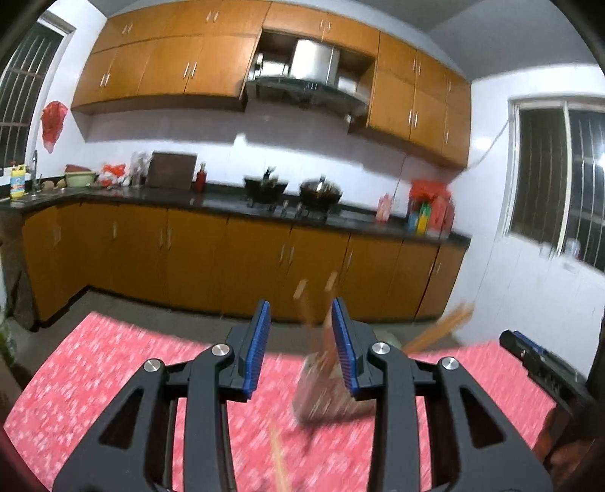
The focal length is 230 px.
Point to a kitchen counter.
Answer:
(226, 199)

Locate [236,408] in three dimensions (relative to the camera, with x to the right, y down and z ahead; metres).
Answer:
(-0.102, 0.257, 0.292)

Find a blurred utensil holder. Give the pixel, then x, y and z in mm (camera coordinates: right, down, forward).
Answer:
[321,394], at (26, 195, 262)

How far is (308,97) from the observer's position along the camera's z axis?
1433 mm

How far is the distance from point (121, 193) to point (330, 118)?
1.717 meters

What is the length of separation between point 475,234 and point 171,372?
2.187 meters

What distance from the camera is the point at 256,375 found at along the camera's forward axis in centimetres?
7.7

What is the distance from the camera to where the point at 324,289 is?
1534mm

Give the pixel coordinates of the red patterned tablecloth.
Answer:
(113, 378)

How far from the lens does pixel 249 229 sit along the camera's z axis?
133.0 centimetres

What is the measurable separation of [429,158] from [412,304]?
134.7cm

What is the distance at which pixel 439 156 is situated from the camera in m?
1.677

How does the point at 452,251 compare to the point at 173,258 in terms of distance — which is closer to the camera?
the point at 173,258

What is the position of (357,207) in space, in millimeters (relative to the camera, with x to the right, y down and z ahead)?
(489, -333, 2002)

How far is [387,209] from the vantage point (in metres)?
1.958

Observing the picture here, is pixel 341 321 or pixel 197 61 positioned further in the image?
pixel 197 61

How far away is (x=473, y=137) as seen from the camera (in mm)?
1597

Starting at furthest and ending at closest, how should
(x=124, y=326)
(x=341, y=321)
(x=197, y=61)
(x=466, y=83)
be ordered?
1. (x=466, y=83)
2. (x=197, y=61)
3. (x=124, y=326)
4. (x=341, y=321)

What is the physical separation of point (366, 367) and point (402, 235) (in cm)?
161.1

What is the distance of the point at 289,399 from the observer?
1.098ft
